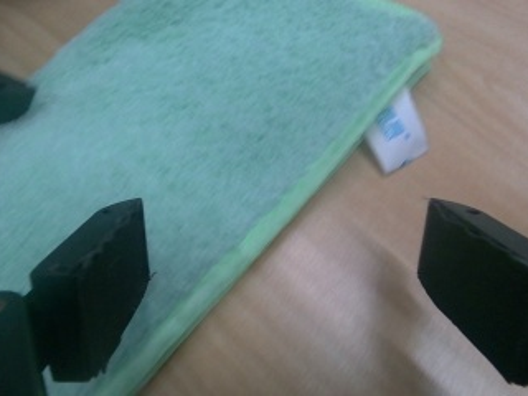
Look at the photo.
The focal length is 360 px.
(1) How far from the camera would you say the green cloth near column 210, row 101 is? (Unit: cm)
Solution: 14.1 centimeters.
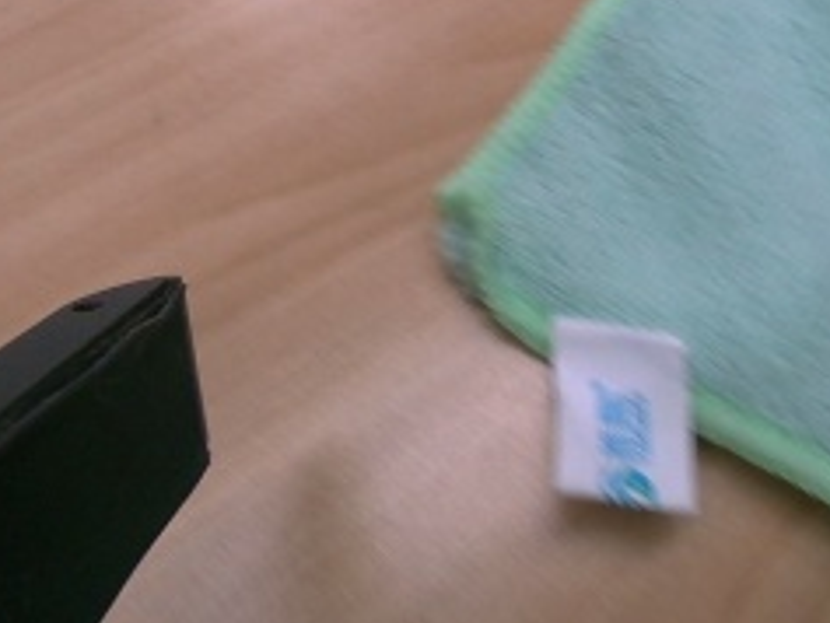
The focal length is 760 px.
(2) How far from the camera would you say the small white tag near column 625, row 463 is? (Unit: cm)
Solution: 12.0 centimeters.
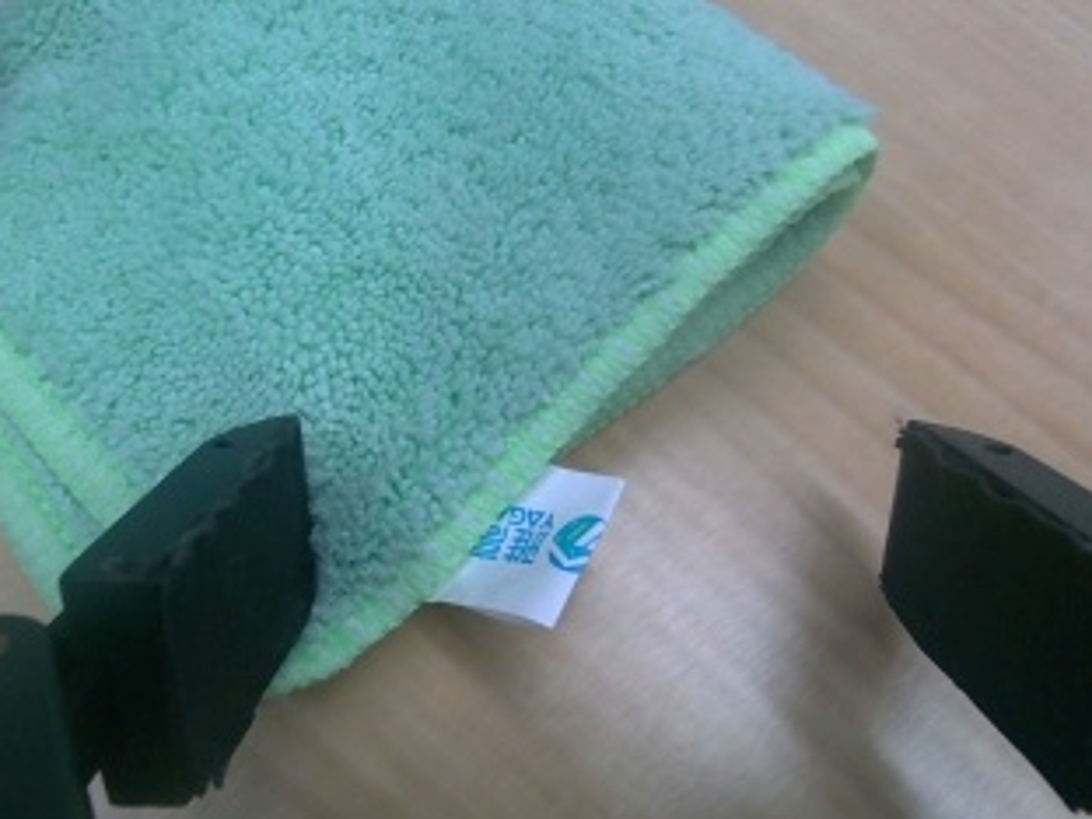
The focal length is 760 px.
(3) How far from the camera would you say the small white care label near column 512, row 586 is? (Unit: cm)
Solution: 8.9 centimeters.
